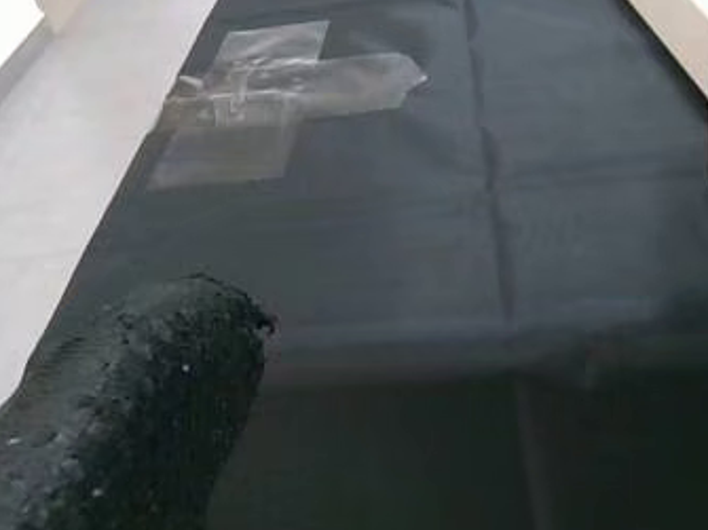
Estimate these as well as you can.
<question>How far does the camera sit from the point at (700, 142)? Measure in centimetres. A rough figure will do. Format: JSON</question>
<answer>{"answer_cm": 31}</answer>
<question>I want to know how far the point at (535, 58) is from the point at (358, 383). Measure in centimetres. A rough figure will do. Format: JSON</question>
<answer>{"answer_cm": 20}</answer>
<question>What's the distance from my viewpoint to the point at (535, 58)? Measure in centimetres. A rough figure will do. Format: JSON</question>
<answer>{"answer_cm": 39}</answer>
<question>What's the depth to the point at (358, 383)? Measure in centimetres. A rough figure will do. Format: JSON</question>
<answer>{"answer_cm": 27}</answer>
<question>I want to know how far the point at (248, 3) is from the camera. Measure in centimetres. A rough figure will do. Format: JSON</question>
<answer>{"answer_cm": 51}</answer>
